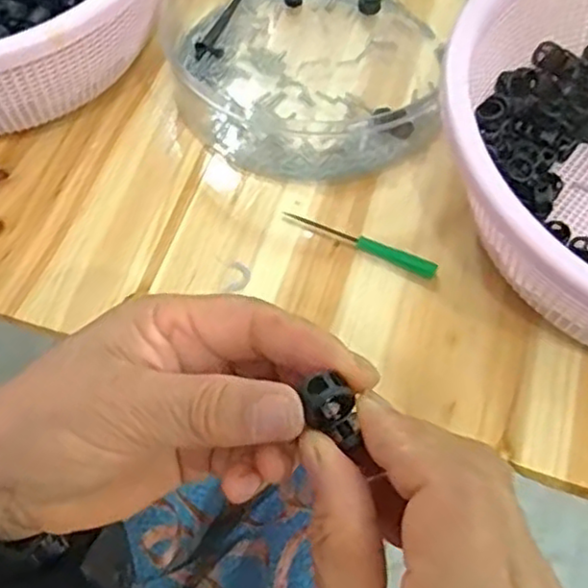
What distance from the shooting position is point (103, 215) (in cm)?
43.5

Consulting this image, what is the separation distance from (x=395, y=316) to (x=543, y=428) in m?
0.098

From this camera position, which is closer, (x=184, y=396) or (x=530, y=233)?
(x=184, y=396)

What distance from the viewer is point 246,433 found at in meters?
0.209

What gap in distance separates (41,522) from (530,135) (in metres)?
0.354

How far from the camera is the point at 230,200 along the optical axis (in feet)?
1.442

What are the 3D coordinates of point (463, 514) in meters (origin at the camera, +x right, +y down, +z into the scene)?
(0.041, 0.053, 0.167)

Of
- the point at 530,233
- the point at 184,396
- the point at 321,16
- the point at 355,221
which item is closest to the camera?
the point at 184,396

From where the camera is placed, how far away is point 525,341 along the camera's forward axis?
395 millimetres

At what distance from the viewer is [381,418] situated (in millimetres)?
197

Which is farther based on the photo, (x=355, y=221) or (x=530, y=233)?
(x=355, y=221)

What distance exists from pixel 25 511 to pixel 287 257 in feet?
0.734

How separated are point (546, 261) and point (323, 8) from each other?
298 millimetres

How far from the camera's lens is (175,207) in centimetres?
43.8

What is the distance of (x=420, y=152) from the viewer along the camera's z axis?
0.453m

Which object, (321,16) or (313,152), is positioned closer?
(313,152)

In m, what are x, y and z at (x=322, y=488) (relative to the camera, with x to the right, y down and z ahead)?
(0.008, 0.055, 0.197)

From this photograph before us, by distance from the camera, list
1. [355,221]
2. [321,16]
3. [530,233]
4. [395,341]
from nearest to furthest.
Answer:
[530,233] < [395,341] < [355,221] < [321,16]

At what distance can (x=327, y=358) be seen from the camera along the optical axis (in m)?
0.215

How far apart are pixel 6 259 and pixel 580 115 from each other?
0.369 meters

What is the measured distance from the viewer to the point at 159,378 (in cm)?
22.3

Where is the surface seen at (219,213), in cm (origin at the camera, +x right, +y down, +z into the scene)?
(-4.7, -5.0, 43.6)

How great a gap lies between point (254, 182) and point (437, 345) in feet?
0.507
